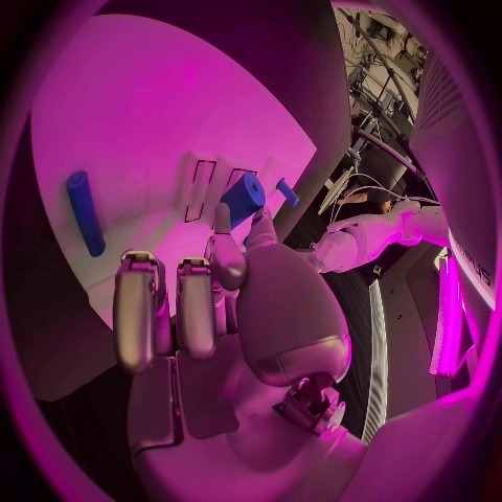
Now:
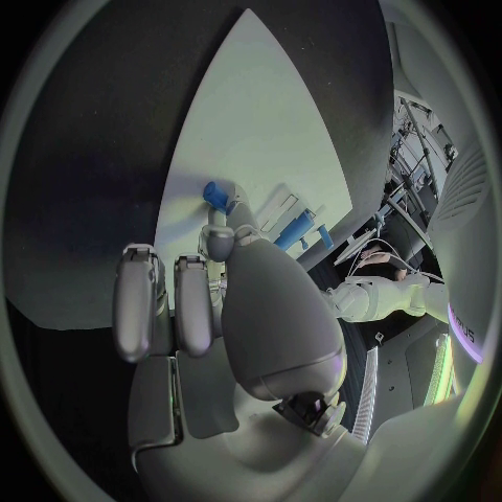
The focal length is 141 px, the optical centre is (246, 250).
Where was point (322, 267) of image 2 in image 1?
[307, 219]
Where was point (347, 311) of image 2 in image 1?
[334, 263]
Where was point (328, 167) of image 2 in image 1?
[255, 106]
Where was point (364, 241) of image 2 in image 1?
[344, 181]
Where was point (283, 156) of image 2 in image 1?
[166, 122]
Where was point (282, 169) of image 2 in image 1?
[175, 139]
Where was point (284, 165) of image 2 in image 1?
[175, 132]
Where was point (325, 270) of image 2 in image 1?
[311, 222]
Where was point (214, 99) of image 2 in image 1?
out of view
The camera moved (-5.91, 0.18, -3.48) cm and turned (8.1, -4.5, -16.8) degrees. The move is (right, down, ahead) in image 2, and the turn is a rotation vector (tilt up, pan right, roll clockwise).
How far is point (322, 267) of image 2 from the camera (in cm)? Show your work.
Match in image 1: (307, 219)
Lens distortion: too large to triangulate
Depth ≈ 184.7 cm
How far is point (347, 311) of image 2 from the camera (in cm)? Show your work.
Match in image 1: (334, 263)
Lens distortion: too large to triangulate
Depth ≈ 33.0 cm
